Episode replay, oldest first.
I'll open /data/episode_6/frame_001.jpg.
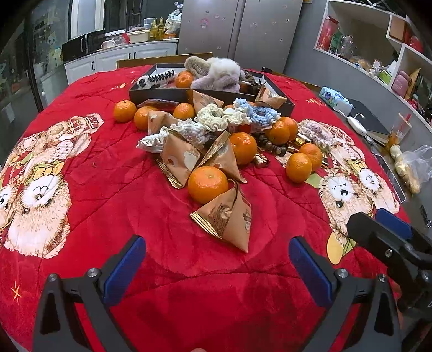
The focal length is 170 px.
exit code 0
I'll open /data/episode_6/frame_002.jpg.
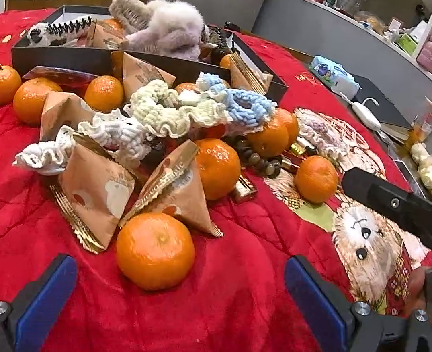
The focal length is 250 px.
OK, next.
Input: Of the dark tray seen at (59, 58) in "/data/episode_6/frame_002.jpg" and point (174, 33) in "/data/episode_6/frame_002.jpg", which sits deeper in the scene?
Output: point (174, 33) in "/data/episode_6/frame_002.jpg"
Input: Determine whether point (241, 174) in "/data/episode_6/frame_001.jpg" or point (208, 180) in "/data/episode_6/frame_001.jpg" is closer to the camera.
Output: point (208, 180) in "/data/episode_6/frame_001.jpg"
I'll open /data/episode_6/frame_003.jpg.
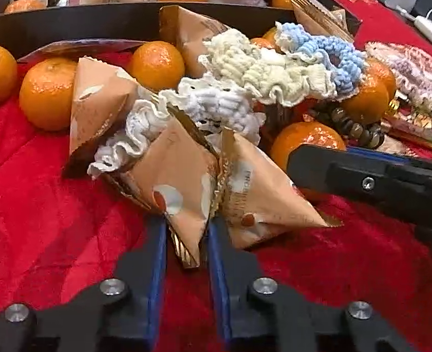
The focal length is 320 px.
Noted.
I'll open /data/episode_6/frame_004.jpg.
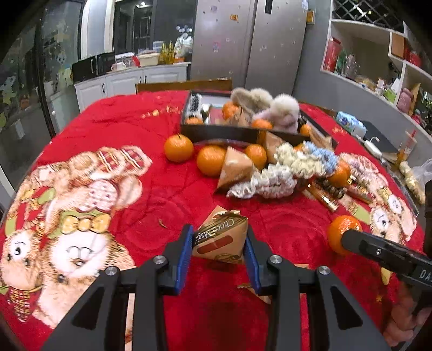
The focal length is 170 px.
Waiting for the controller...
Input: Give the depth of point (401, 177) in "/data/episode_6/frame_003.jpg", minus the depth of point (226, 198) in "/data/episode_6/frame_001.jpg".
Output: -0.03 metres
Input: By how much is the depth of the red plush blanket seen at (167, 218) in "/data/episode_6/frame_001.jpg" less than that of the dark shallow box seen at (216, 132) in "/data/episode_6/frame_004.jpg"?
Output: 0.10 metres
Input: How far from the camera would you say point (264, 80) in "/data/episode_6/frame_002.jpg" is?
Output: 0.24 metres
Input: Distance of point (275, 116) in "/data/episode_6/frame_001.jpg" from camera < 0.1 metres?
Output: no
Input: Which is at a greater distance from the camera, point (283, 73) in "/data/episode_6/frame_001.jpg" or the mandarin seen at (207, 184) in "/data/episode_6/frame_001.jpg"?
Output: point (283, 73) in "/data/episode_6/frame_001.jpg"
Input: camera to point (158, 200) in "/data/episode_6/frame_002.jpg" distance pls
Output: 0.13 metres
